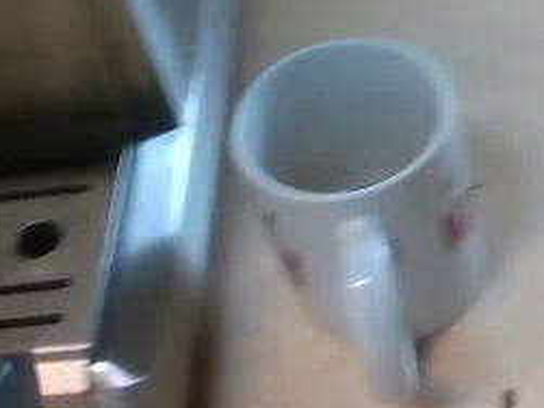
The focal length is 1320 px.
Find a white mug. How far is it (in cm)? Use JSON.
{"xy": [350, 146], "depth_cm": 52.9}
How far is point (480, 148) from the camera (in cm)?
58.2
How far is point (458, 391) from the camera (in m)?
0.498
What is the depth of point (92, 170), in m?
0.533
